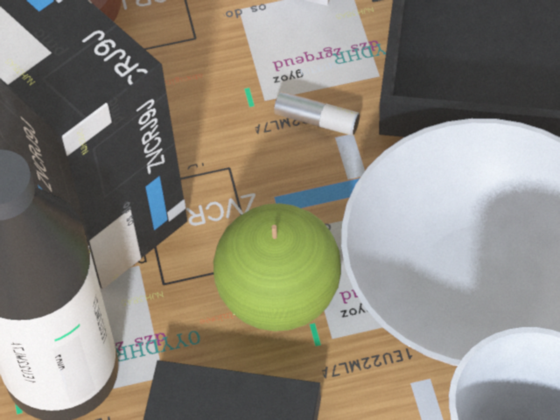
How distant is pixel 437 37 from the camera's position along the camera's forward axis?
1.034 m

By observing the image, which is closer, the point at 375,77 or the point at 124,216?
the point at 124,216

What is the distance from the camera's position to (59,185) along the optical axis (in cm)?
88.0

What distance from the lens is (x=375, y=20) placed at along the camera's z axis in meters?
1.047

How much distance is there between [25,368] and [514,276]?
10.99 inches

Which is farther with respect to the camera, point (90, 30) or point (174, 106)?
point (174, 106)

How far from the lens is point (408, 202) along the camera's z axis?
3.133 ft

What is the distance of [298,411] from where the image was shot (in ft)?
2.894

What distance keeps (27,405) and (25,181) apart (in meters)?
0.186

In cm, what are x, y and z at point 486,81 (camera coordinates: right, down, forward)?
(12.5, -7.8, 101.5)

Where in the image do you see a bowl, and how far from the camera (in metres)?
(458, 235), 0.957 metres

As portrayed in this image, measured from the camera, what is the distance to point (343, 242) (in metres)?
0.909

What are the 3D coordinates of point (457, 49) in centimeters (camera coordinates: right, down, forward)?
(10.9, -9.9, 102.9)

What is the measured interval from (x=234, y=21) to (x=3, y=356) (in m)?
0.298

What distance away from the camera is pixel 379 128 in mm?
995

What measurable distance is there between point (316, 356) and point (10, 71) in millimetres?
232

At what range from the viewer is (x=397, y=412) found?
0.905 m

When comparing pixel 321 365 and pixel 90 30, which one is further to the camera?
pixel 321 365
